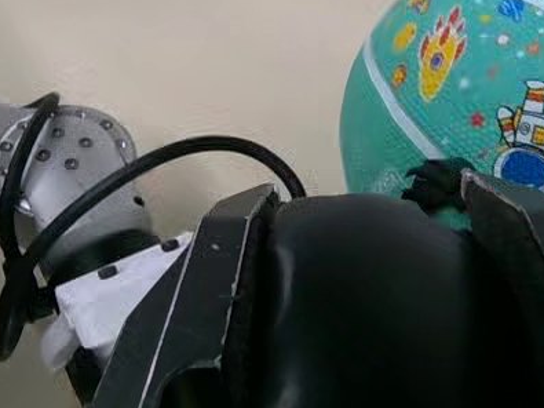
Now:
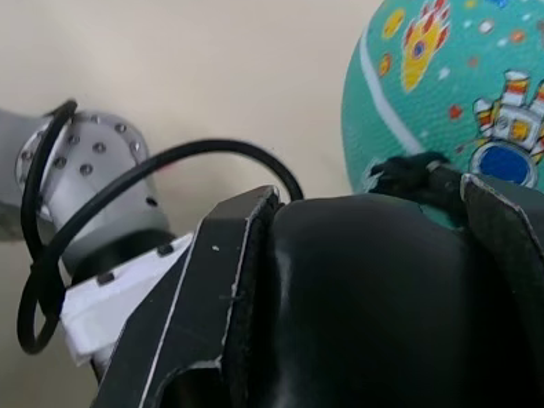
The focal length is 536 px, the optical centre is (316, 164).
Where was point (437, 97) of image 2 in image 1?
[458, 105]
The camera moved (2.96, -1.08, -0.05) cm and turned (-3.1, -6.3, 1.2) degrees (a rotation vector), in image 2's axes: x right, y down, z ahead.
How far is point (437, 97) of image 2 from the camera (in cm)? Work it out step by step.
Match in image 1: (458, 105)
Lens distortion: small
Corrected for the turn = (458, 105) rotated by (3.1, 6.3, -1.2) degrees = (523, 69)
Shift in x = 523 - 437 = 86 px
Pixels from centre = 523 - 316 = 207 px
Depth = (focal length * move right - pixels from centre * move ahead) / shift = (536 * 2.96 - 207 * (-0.05)) / 86 = (1586.56 - (-10.35)) / 86 = 1596.91 / 86 = 18.6 cm
